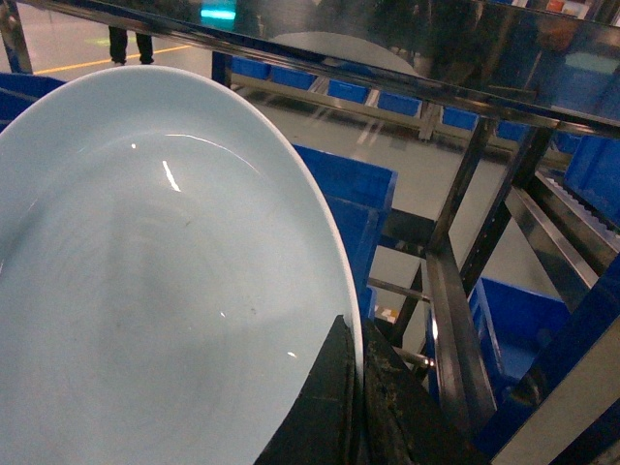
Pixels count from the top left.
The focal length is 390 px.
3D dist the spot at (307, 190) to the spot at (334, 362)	4.3 centimeters.
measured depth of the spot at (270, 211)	11.6 centimeters.
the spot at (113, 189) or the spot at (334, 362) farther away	The spot at (113, 189).
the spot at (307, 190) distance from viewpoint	9.8 centimeters.
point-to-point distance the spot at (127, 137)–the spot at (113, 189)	1.9 centimeters.
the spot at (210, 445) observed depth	11.3 centimeters.
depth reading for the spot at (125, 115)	13.2 centimeters.
